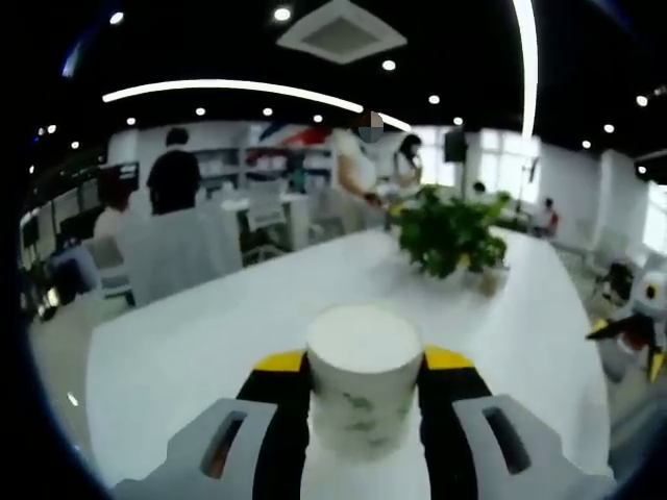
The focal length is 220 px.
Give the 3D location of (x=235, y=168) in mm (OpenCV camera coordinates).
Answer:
(-2625, -1911, 4040)

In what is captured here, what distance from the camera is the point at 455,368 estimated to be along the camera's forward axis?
0.248ft

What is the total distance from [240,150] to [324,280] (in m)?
4.763

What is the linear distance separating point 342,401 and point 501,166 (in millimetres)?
5858

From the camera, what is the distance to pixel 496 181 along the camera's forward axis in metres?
4.392

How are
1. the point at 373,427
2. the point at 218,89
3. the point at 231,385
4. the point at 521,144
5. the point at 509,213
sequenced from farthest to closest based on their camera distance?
the point at 521,144, the point at 218,89, the point at 509,213, the point at 231,385, the point at 373,427

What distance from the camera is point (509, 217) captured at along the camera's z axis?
254.2 cm

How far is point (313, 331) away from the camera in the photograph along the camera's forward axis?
0.313 feet

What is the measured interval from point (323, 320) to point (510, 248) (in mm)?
1365

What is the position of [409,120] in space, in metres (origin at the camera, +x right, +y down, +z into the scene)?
(1.497, -3.819, 5.284)

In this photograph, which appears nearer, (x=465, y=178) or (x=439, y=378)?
(x=439, y=378)

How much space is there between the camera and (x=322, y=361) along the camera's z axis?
3.13 inches

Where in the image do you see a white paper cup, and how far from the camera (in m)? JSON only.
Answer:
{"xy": [364, 367], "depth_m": 0.075}

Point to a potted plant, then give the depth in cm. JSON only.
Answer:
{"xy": [447, 230], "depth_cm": 54.2}

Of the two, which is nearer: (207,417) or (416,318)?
(207,417)

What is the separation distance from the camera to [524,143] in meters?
3.601

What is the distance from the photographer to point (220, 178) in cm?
385.6

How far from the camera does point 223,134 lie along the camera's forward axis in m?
3.641

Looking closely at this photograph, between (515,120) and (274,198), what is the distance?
5.373m

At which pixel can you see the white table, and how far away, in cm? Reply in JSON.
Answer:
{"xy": [188, 344], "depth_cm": 38.1}
